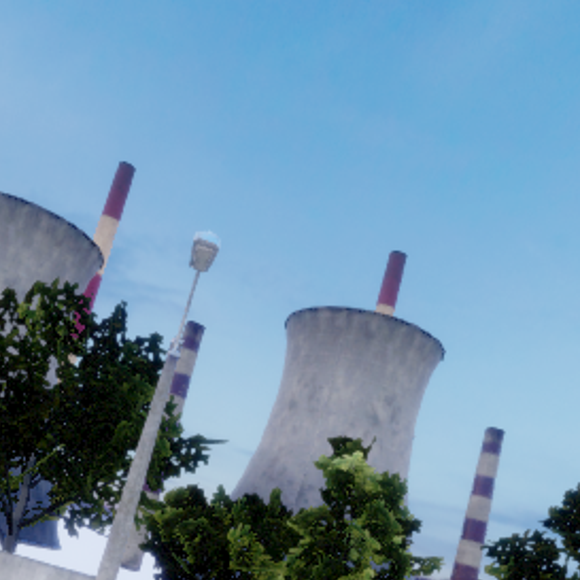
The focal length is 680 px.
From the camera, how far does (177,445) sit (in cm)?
1749

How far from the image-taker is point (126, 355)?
60.8 ft

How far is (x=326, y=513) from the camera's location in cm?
1649

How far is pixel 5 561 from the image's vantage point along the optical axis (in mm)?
12789

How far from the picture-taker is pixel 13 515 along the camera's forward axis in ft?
55.0

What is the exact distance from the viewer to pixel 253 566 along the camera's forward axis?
17634 mm

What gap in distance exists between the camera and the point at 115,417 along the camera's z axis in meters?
19.4

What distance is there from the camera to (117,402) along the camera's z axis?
57.8 feet

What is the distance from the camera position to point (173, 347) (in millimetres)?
13968
